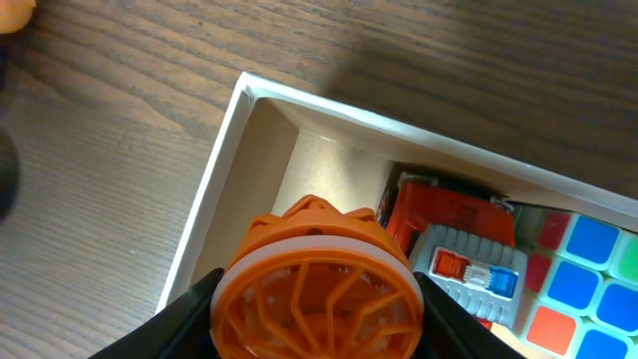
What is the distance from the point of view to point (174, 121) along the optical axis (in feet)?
0.67

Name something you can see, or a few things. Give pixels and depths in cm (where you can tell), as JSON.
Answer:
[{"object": "white ring", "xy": [318, 243]}, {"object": "colour cube", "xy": [589, 264], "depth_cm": 12.2}, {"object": "red toy car", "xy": [449, 211], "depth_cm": 13.9}, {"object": "container", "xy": [214, 189], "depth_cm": 9.9}]

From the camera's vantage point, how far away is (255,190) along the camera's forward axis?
5.59 inches

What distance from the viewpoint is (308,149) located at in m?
0.19

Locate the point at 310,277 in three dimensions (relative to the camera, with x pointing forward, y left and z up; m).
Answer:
(0.072, 0.001, -0.022)

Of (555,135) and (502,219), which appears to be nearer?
(502,219)

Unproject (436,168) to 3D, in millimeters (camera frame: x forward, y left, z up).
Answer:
(134, -50, 4)

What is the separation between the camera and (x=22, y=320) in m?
0.22

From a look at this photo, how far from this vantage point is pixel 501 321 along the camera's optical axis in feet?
0.39

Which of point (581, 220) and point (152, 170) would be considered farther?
point (152, 170)

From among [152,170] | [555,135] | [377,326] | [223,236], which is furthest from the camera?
[152,170]

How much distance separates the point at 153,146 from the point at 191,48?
0.07 metres

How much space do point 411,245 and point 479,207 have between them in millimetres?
35

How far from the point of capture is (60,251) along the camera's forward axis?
0.697 feet

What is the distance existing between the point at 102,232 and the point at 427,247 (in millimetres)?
201

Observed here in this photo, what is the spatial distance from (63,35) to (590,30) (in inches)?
12.57

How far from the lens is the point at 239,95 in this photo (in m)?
0.09

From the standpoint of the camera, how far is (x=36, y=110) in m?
0.21
